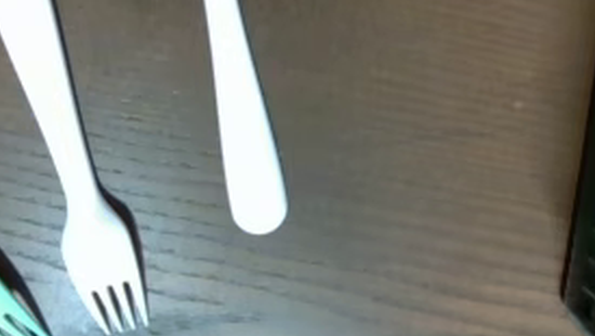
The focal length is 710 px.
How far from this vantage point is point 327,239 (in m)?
0.290

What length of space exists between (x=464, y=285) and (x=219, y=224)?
0.107m

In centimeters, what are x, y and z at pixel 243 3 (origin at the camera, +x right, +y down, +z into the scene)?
(-2.1, -6.3, 26.5)

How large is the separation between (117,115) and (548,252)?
18.8 cm

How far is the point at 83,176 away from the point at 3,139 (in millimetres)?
33

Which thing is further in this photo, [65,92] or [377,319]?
[377,319]

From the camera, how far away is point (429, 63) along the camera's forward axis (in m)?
0.281

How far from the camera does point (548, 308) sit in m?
0.312

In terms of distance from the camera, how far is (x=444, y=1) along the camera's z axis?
27.7 centimetres

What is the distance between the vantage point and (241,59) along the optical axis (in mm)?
268

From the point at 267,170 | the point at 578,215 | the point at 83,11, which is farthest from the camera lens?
the point at 578,215

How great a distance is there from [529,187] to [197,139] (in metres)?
0.139

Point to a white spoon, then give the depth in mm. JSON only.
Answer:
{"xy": [223, 40], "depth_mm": 265}

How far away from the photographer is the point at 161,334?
0.942 feet

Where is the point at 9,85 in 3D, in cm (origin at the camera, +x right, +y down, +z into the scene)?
(-10.8, -3.1, 25.7)

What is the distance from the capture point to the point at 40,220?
27.0 centimetres

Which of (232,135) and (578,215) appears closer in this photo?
(232,135)

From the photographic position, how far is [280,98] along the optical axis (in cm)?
27.5

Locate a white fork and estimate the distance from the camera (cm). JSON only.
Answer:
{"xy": [63, 126], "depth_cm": 26.3}
